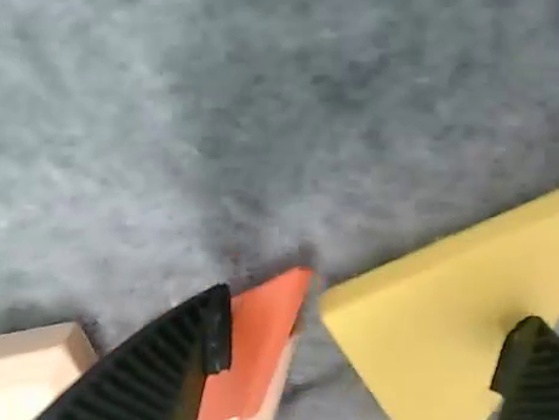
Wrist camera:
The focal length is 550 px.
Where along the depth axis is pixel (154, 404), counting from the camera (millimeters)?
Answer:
Pixel (154, 404) is at a depth of 92mm.
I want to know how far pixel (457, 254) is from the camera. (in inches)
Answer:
Measured from the camera, pixel (457, 254) is 4.7in away.
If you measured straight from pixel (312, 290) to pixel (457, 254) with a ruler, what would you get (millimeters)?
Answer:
The segment joining pixel (312, 290) and pixel (457, 254) has a length of 35mm.
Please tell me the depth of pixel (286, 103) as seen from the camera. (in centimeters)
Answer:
Measured from the camera, pixel (286, 103) is 11.0cm away.
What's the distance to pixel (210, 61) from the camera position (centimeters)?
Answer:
Looking through the camera, pixel (210, 61) is about 10.5cm away.
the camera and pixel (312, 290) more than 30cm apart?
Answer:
no
